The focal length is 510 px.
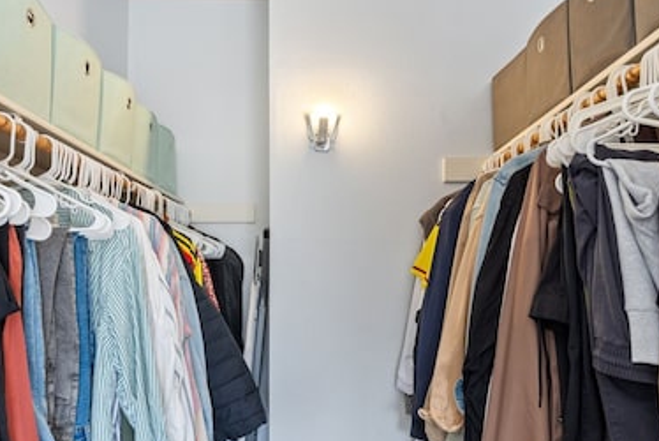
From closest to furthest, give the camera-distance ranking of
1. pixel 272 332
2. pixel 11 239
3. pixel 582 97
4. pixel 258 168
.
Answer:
1. pixel 11 239
2. pixel 582 97
3. pixel 272 332
4. pixel 258 168

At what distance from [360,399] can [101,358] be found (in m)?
1.09

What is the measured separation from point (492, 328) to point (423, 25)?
4.40ft

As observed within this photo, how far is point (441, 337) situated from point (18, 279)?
972mm

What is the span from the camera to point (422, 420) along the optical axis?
1.38 meters

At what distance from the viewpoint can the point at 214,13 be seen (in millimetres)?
2623

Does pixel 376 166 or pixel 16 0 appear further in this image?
pixel 376 166

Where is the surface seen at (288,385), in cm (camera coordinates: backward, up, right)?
(-185, -62, -15)

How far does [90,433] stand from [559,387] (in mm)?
928

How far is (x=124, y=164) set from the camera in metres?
1.73

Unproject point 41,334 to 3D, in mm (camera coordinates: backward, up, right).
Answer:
(-938, -216, -543)

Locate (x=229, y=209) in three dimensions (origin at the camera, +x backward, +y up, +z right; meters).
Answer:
(-2.43, 0.05, -0.47)

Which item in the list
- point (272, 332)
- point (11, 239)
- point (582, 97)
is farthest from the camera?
point (272, 332)

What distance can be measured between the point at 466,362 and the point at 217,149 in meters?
1.77

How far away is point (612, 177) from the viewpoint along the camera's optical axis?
86 centimetres

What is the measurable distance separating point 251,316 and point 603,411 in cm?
150

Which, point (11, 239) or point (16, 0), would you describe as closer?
point (11, 239)

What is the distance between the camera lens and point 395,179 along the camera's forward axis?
195cm

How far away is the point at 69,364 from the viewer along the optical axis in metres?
0.98

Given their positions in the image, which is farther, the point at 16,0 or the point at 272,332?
the point at 272,332

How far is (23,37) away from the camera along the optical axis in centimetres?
119

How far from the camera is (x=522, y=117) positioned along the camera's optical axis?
168 cm

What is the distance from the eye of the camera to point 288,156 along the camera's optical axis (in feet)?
6.39
